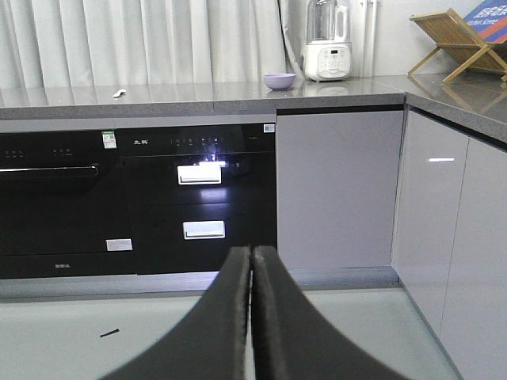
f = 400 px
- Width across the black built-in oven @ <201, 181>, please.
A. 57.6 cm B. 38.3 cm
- A.
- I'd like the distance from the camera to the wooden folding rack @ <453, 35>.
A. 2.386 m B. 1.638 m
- B.
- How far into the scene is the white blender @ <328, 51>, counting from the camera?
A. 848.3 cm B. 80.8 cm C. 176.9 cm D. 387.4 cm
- C.
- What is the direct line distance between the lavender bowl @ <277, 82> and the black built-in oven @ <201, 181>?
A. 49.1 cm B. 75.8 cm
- A.
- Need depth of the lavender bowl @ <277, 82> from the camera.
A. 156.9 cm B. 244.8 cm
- A.
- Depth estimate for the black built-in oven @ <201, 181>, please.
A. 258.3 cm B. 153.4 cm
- B.
